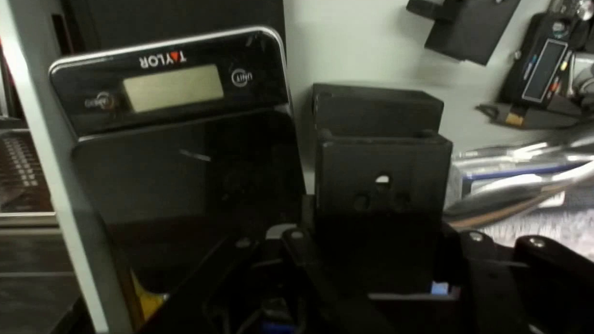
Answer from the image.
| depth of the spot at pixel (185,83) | 0.224 m |
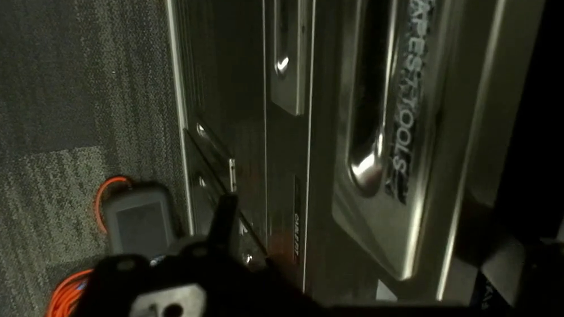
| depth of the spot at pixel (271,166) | 0.407 m |
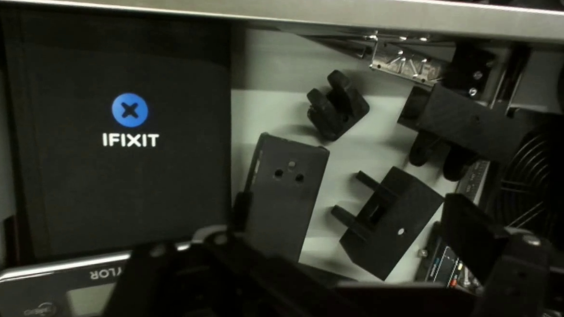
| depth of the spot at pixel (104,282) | 0.230 m |
